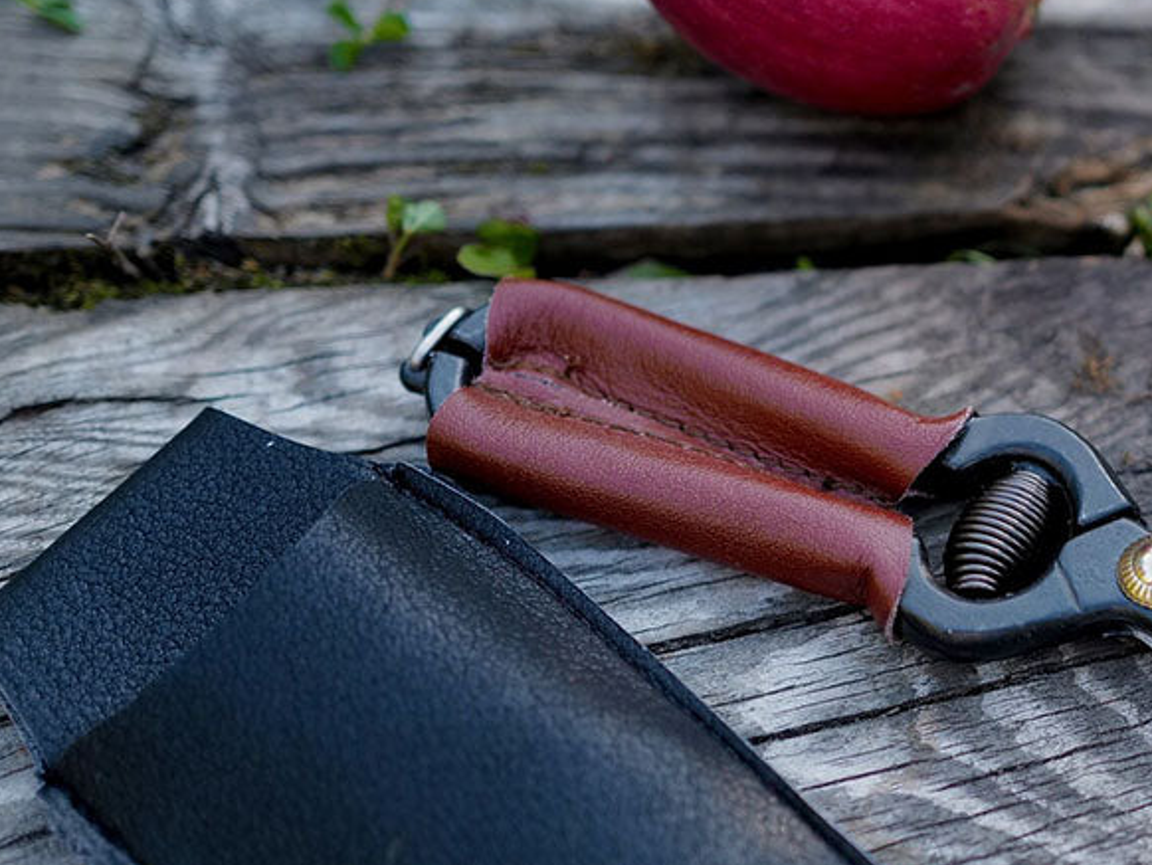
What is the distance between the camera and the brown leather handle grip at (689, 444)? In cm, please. The camera is 37.9 cm from the brown leather handle grip at (689, 444).
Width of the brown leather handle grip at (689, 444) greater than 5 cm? Nope.
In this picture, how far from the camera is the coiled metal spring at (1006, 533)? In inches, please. 14.5 in from the camera.
